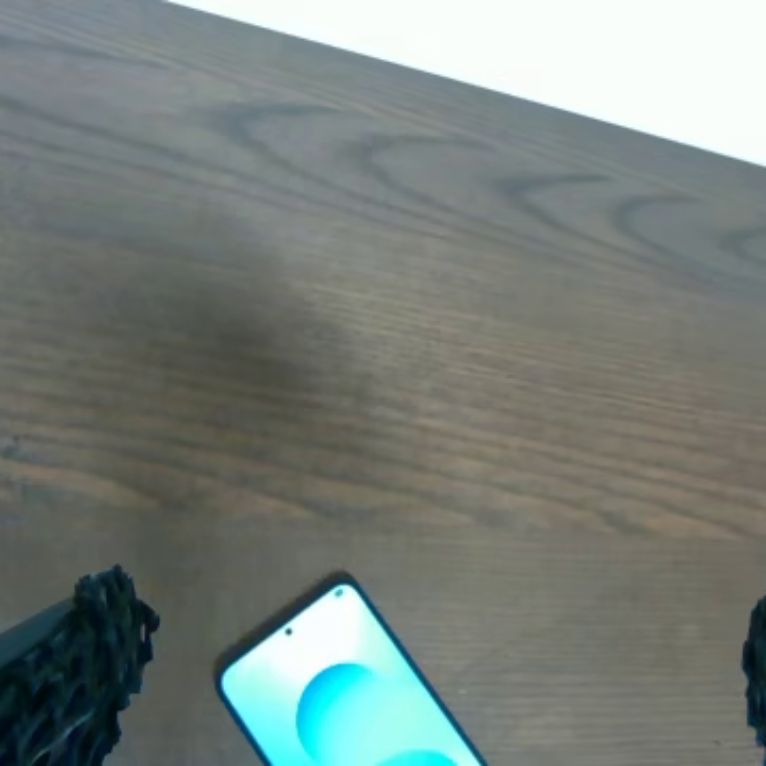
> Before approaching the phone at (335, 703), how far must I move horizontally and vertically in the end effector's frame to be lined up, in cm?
Left: 4.9 cm; down: 18.8 cm.
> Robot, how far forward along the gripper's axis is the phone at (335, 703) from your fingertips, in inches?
5.5 in.
